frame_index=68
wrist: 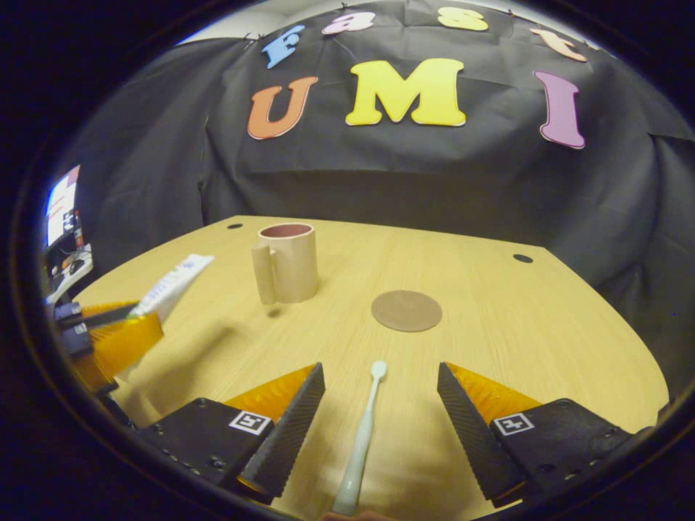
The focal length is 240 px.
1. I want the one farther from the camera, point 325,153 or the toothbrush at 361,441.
point 325,153
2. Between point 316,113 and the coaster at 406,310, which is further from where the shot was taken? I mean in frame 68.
point 316,113
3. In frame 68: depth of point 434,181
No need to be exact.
59cm
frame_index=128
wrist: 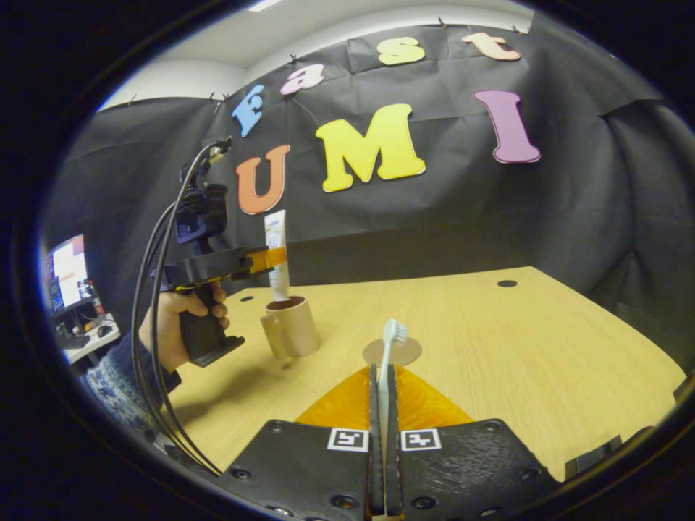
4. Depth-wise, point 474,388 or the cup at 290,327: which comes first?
point 474,388
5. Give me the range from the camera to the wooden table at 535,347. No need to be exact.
23cm
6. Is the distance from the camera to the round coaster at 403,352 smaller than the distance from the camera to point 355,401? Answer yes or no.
no
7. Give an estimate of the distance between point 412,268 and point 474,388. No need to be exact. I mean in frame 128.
57cm
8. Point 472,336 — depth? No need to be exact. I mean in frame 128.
32cm
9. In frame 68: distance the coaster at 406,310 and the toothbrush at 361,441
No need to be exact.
21cm
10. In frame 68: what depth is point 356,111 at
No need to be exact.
60cm
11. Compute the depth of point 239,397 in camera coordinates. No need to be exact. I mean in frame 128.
26cm
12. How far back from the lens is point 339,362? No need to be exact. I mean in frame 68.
22cm
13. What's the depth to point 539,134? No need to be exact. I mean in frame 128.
41cm
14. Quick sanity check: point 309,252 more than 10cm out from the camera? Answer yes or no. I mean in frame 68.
yes
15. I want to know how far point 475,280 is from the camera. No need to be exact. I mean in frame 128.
60cm
